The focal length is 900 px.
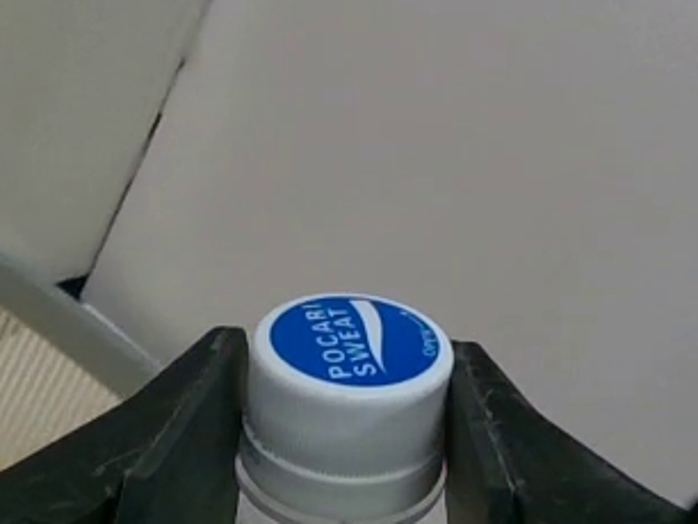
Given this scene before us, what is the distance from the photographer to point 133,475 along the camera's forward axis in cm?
8.8

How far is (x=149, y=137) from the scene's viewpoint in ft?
2.803

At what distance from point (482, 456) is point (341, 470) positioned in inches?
1.35

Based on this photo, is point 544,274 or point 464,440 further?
point 544,274

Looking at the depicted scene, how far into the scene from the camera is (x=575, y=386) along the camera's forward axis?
0.714 metres

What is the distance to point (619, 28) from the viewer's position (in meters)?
0.626

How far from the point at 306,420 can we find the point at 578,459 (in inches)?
1.66

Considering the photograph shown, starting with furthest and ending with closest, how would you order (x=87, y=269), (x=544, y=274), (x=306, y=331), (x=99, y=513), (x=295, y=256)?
(x=87, y=269)
(x=295, y=256)
(x=544, y=274)
(x=306, y=331)
(x=99, y=513)

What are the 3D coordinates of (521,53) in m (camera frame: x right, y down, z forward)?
(0.129, -0.156, 0.665)

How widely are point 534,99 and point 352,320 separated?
56.7cm

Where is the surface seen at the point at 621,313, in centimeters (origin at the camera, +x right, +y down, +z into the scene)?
(20.9, 3.9, 67.9)

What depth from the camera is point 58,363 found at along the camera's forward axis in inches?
17.13

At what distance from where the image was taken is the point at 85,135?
77.3 cm

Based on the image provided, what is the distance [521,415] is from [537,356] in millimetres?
634

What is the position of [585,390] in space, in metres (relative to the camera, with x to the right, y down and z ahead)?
(0.189, 0.103, 0.711)

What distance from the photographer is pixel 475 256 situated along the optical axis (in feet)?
2.387

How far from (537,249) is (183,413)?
0.616 metres

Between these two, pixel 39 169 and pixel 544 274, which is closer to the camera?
pixel 544 274

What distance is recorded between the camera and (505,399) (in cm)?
11.2

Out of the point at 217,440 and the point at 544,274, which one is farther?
the point at 544,274

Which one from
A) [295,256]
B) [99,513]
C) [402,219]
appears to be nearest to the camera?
[99,513]

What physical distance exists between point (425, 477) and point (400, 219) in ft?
2.059

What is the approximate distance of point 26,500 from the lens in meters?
0.080
